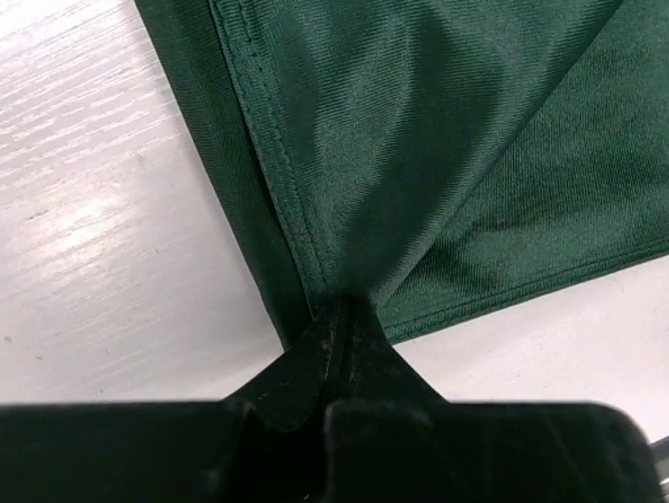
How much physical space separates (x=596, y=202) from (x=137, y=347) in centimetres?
14.4

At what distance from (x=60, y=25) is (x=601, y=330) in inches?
7.39

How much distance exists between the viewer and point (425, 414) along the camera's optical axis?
0.033m

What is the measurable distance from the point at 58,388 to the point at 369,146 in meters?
0.110

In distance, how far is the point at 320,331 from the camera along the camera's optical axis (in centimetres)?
11.5

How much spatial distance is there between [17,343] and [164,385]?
0.130 feet

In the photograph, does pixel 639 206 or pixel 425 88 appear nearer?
pixel 425 88

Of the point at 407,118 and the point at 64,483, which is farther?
the point at 407,118

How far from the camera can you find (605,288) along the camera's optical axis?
173 millimetres

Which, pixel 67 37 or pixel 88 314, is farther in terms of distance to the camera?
pixel 88 314

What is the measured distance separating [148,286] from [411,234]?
72mm

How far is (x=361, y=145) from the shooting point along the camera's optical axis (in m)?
0.130

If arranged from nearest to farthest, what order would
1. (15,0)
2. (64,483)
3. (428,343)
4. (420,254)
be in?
(64,483) → (15,0) → (420,254) → (428,343)

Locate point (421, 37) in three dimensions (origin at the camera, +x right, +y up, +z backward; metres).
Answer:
(0.021, 0.051, -0.122)

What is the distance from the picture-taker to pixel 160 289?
13.9 cm

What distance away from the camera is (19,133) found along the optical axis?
4.49 inches

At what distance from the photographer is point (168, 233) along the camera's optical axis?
132mm

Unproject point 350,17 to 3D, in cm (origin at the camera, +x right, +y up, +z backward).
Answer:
(0.4, 5.3, -11.7)

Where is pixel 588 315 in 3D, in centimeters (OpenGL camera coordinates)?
(9.2, -2.3, -17.8)

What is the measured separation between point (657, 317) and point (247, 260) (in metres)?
0.156

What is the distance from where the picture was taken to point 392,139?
5.19 inches

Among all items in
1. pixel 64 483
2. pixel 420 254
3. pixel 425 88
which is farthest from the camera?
pixel 420 254

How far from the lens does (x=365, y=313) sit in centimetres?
13.0
